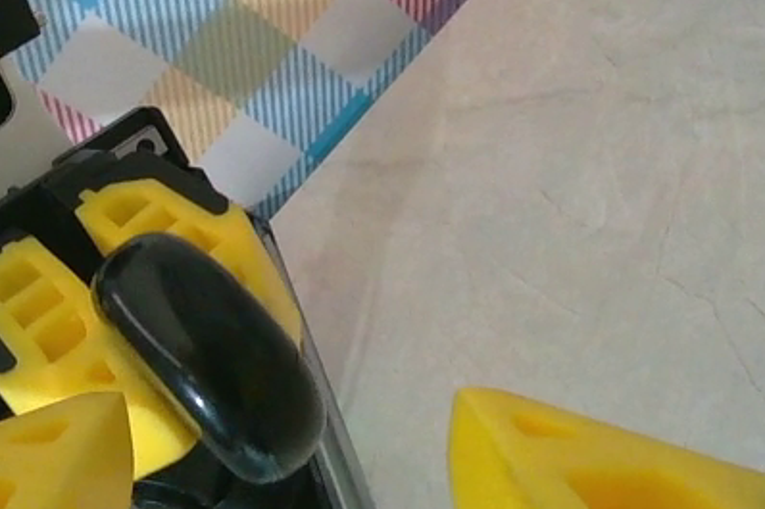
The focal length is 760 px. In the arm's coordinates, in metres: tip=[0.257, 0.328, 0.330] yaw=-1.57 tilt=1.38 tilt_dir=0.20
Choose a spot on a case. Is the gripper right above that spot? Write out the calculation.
Case: pixel (210, 354)
Going straight down, the gripper lands: below the image
Offset right in the image ≈ -0.016 m
Offset up in the image ≈ 0.018 m
Image right, in the arm's axes = (cos(yaw), sin(yaw)) = (cos(-1.57), sin(-1.57)) = (0.001, -1.000)
Image up, in the arm's axes = (-sin(yaw), cos(yaw)) = (1.000, 0.001)
Move = offset right * image right + offset up * image up = -0.016 * (0.001, -1.000) + 0.018 * (1.000, 0.001) = (0.018, 0.016) m
Target = tip + move = (0.257, 0.328) + (0.018, 0.016) = (0.275, 0.344) m
Length of the move = sqrt(0.018^2 + 0.016^2) = 0.024 m
Lined up (within 0.02 m)? 0.024 >= 0.02, so no
